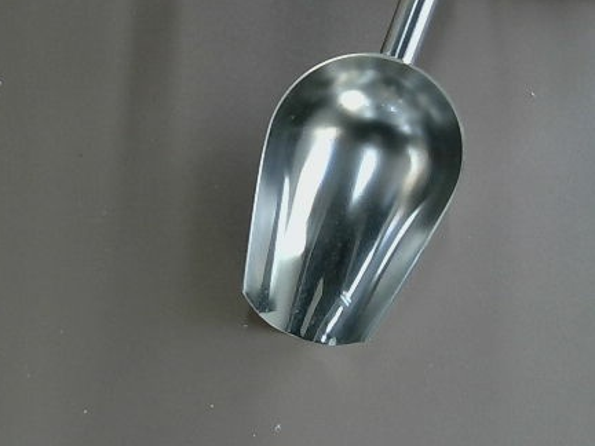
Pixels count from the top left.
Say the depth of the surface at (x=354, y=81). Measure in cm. 31.3 cm
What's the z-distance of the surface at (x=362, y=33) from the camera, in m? 0.362 m
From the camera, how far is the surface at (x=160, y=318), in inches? 13.4 in
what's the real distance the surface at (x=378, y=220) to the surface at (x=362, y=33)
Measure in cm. 11.5 cm
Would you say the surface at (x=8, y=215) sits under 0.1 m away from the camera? no
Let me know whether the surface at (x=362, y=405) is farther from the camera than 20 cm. yes
